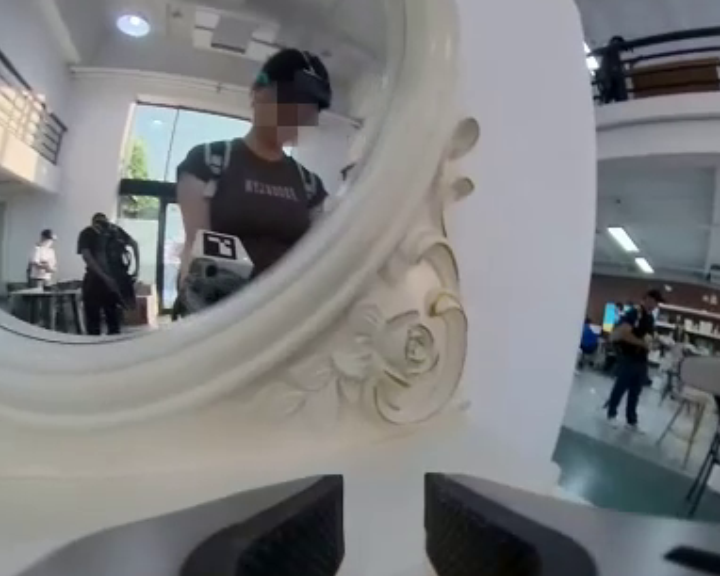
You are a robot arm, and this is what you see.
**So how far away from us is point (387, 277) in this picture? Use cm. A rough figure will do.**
24 cm

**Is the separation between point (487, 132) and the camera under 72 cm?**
Yes

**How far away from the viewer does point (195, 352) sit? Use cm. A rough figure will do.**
16 cm

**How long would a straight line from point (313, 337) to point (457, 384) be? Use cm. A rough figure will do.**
17 cm

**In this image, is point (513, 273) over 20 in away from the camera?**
No

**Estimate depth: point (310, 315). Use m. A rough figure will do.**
0.19 m

